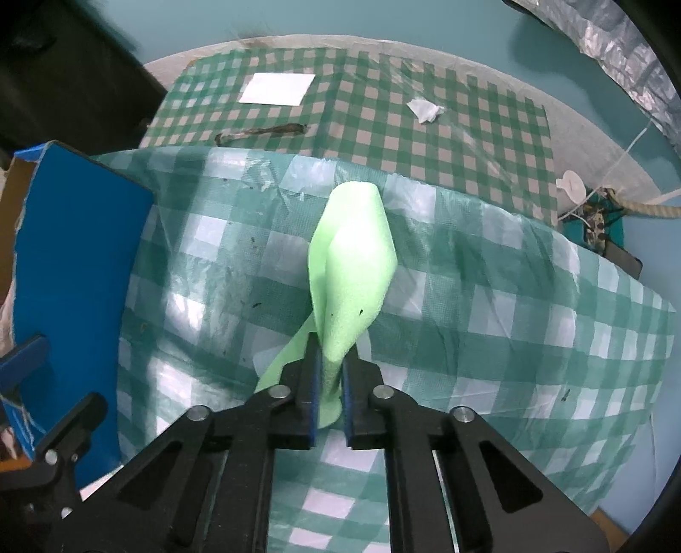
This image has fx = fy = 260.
Of the two, the light green foam sheet seen at (353, 272) and the point at (135, 344), the farther is the point at (135, 344).
With the point at (543, 370) set to zero depth, the point at (116, 297) sits at 3.0 centimeters.
Between the point at (198, 322) and the point at (276, 90), the one that comes first in depth is the point at (198, 322).
The estimated depth of the point at (307, 69) from the camera is 53.6 centimeters.
From where the picture was taken, the point at (182, 205) is about 17.4 centimeters away.
In the real scene, the light green foam sheet seen at (353, 272) and the point at (276, 90) are separated by 67.3 centimeters, point to point.
